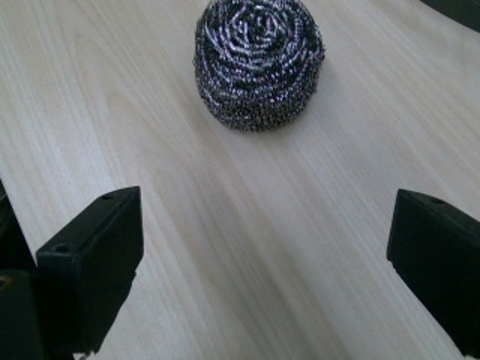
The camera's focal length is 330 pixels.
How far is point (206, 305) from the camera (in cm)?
14.7
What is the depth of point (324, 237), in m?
0.15
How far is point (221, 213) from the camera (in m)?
0.16
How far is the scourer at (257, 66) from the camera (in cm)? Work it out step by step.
Real size: about 5.3 cm
Opposite edges: (195, 66), (320, 66)
Size in pixels = 320 - 195 = 125 px
Distance from the camera = focal length * real size / size in pixels = 330 * 5.3 / 125 = 14.0 cm
